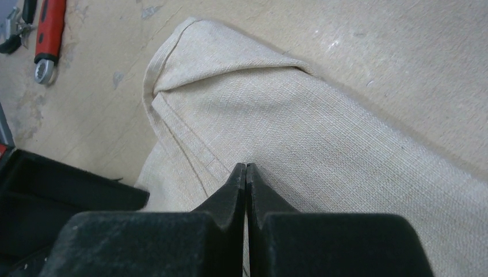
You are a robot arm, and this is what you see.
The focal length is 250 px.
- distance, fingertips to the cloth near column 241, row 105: 39 millimeters
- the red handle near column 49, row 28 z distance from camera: 298 millimeters
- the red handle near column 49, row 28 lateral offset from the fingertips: Left 239 millimeters
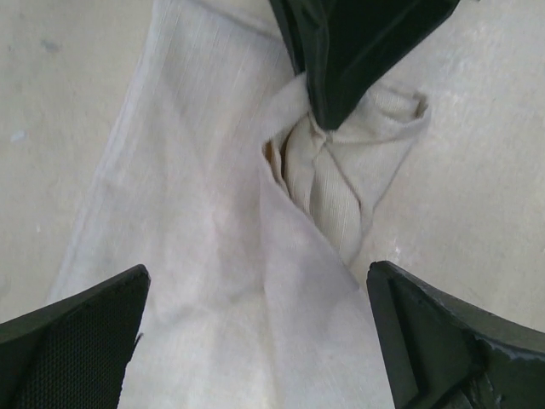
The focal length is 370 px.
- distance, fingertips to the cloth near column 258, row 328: 92 millimeters
